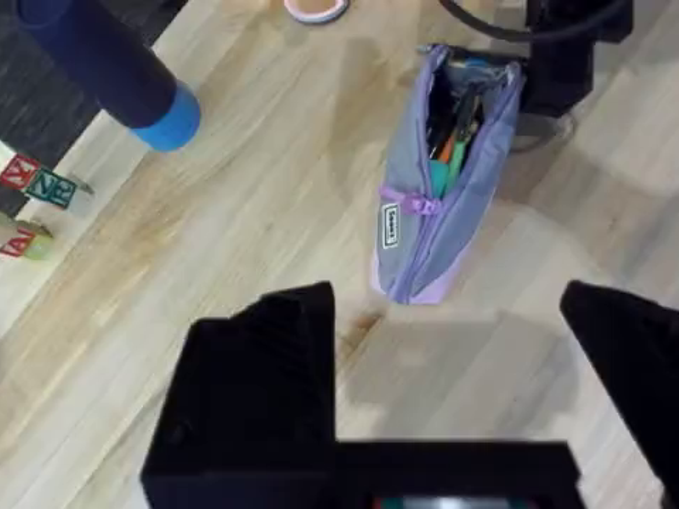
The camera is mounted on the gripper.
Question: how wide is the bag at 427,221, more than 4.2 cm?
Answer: yes

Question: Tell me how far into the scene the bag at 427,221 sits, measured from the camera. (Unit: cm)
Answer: 40.6 cm

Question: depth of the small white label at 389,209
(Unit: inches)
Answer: 17.8 in

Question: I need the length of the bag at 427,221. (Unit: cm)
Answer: 23.6 cm

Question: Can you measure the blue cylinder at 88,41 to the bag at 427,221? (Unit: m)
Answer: 0.309 m

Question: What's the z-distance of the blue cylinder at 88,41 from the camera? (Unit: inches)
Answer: 16.4 in

